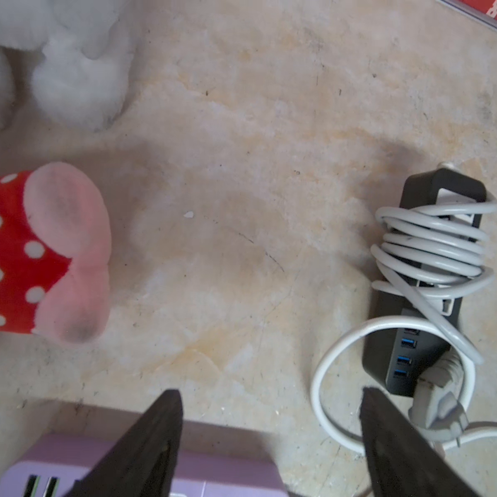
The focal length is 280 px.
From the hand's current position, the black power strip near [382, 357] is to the right.
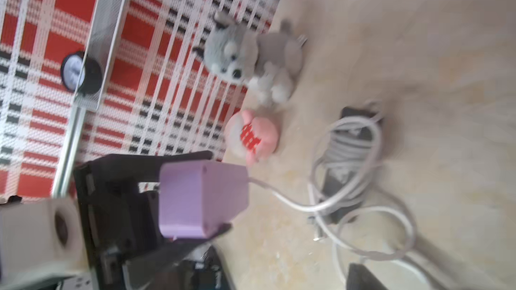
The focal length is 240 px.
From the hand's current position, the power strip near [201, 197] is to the left.
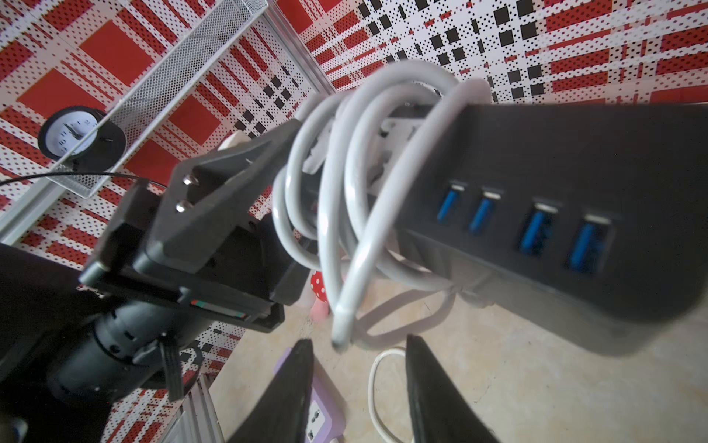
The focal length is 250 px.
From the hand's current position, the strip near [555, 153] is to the right.
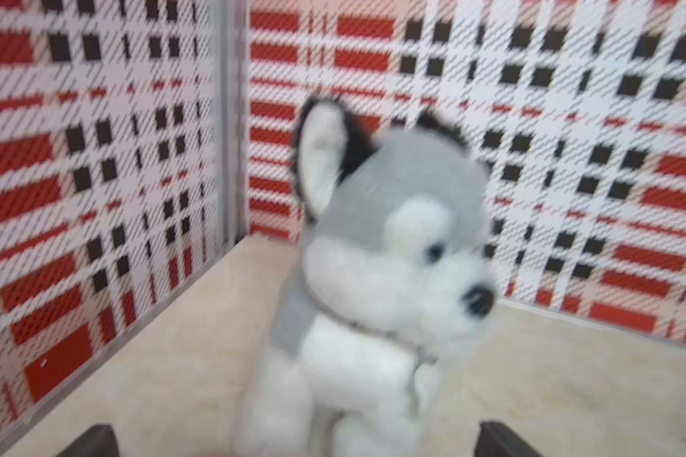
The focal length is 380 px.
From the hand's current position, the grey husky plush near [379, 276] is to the right.
